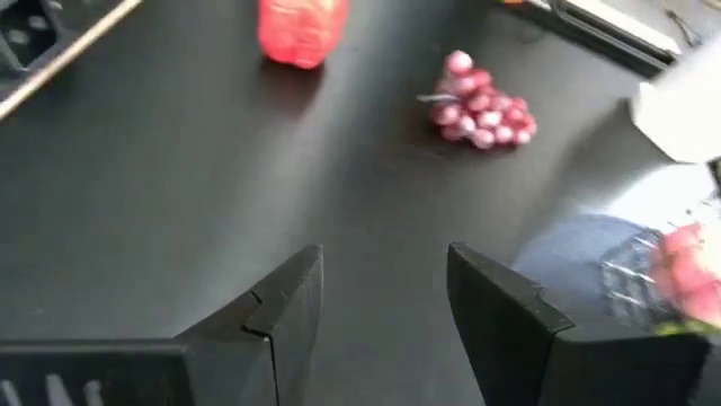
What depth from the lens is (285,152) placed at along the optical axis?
292mm

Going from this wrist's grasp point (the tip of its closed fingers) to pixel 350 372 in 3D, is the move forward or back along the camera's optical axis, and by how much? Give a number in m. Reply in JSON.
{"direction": "forward", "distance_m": 0.116}

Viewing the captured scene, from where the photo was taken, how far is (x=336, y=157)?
0.305 metres

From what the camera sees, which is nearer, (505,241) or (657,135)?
(505,241)

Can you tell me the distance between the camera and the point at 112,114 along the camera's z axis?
0.262 meters

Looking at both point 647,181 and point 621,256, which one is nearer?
point 621,256

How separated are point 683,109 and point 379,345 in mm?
486

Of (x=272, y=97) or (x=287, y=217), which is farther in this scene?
(x=272, y=97)

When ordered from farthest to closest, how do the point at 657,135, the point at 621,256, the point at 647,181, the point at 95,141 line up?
the point at 657,135 > the point at 647,181 > the point at 621,256 > the point at 95,141

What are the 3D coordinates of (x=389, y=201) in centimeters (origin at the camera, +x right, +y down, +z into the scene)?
(2.5, 0.1, 29.9)

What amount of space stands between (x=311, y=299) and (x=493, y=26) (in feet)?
1.738

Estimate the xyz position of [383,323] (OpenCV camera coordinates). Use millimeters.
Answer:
(17, 83, 247)

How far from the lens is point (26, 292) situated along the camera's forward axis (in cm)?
19.5

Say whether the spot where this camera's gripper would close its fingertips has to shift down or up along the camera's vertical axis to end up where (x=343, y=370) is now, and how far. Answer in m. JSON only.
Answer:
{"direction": "down", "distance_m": 0.086}

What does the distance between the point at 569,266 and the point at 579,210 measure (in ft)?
0.245

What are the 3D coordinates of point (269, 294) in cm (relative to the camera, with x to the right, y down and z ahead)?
(-1.7, 1.9, 7.2)

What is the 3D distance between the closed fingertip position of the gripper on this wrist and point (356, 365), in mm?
147

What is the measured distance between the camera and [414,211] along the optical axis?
0.302 metres

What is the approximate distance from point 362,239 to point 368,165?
0.070m

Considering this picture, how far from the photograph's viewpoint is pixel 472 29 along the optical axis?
47.8 cm

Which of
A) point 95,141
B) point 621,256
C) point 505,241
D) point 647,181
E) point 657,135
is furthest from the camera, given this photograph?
point 657,135

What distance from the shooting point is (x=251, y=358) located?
2.04 inches

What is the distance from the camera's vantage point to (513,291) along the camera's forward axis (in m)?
0.073

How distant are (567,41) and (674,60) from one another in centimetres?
20.9

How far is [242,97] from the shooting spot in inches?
12.07

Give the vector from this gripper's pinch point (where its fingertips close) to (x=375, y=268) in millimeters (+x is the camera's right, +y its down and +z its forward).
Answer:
(2, 31, 157)

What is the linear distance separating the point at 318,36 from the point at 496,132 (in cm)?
18.7
